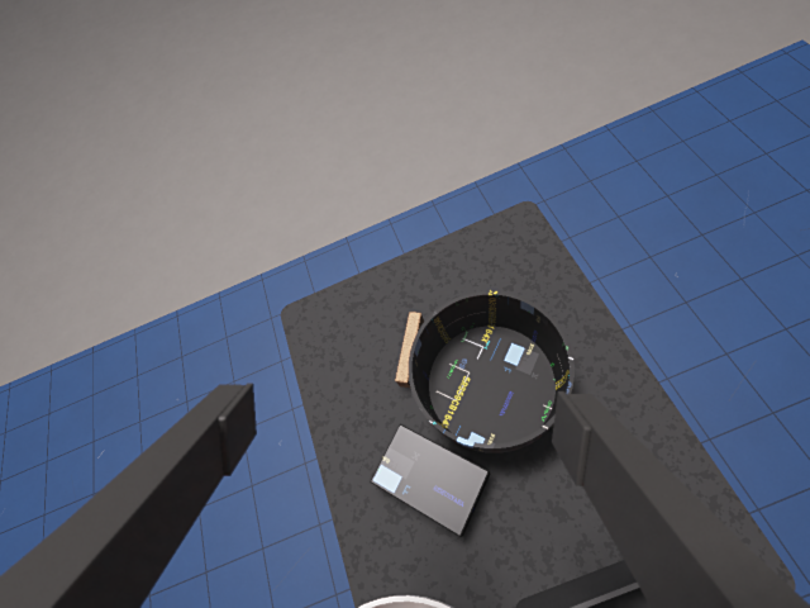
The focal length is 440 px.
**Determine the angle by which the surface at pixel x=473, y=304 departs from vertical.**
Approx. 2 deg

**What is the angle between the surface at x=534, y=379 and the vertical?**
Approx. 90 deg

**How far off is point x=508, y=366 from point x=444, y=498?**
Approx. 10 centimetres

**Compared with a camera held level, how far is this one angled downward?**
Approx. 62 deg

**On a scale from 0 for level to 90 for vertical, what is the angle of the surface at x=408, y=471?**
Approx. 0 deg

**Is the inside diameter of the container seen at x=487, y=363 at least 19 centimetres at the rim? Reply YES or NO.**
NO

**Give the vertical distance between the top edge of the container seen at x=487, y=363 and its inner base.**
Approx. 5 centimetres

